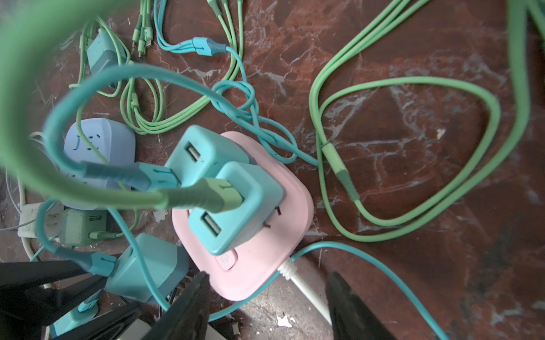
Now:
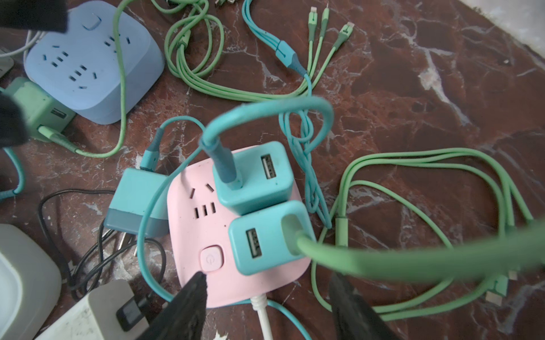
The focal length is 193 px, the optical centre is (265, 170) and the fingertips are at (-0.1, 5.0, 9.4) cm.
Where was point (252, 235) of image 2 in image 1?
[208, 217]
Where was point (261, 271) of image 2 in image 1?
[232, 241]
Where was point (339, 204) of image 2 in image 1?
[318, 135]
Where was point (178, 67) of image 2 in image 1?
[141, 126]
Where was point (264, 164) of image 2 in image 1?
[191, 152]
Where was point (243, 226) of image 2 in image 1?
[197, 216]
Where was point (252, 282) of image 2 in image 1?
[267, 256]
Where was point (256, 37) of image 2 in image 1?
[178, 54]
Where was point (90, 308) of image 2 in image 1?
out of view
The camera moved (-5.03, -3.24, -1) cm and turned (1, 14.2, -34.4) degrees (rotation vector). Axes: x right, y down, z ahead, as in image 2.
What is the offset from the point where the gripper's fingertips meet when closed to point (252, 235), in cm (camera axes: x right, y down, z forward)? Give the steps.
Match in image 1: (208, 217)
Lens distortion: small
With the camera's turn undone = (208, 217) rotated by (-1, -14.2, 34.4) degrees = (132, 166)
Parallax in x = 132 − 252 = -120 px
Pixels from centre = 132 − 265 = -133 px
Depth = (focal length × move right − pixels from centre × move ahead) / parallax = (193 × (-5.03) − (-133) × (-1)) / (-120) = (-970.79 − 133) / (-120) = -1103.79 / (-120) = 9.2 cm
Right of the camera ≈ -0.6 cm
Down from the camera ≈ 2.9 cm
Offset = (right, down, depth) − fingertips = (-0.6, 2.9, 9.2) − (-0.1, 5.0, 9.4) = (-0.5, -2.1, -0.2) cm
Between the fingers? no
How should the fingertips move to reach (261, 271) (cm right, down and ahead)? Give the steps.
Match in image 1: (232, 241)
Lens distortion: small
With the camera's turn undone = (232, 241) rotated by (-1, -14.2, 34.4) degrees = (141, 203)
Parallax in x = 141 − 261 = -120 px
Pixels from centre = 141 − 265 = -124 px
Depth = (focal length × move right − pixels from centre × move ahead) / parallax = (193 × (-5.03) − (-124) × (-1)) / (-120) = (-970.79 − 124) / (-120) = -1094.79 / (-120) = 9.1 cm
Right of the camera ≈ -0.2 cm
Down from the camera ≈ 4.5 cm
Offset = (right, down, depth) − fingertips = (-0.2, 4.5, 9.1) − (-0.1, 5.0, 9.4) = (-0.1, -0.5, -0.3) cm
Between the fingers? yes
